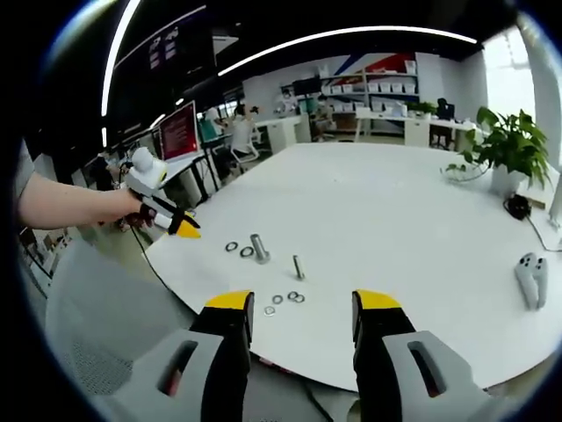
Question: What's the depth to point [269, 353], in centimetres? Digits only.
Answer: 21.2

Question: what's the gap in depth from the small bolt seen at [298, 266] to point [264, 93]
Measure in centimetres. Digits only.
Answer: 477.9

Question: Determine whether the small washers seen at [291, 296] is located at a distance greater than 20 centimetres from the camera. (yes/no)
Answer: yes

